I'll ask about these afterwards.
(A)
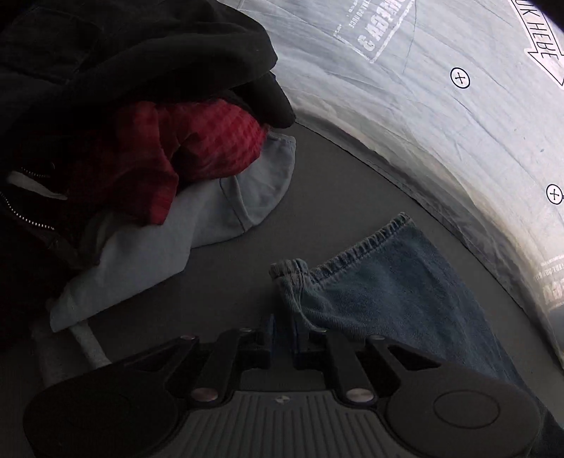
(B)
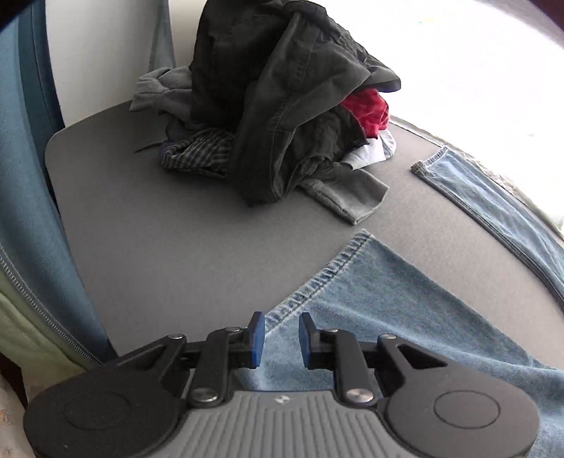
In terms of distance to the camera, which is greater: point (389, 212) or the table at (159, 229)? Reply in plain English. Farther: point (389, 212)
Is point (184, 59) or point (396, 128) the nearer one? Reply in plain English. Looks like point (184, 59).
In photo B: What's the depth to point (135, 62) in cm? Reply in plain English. It's roughly 35.5 centimeters from the lens.
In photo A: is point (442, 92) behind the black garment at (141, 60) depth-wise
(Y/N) Y.
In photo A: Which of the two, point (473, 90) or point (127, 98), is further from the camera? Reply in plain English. Point (473, 90) lies farther out.
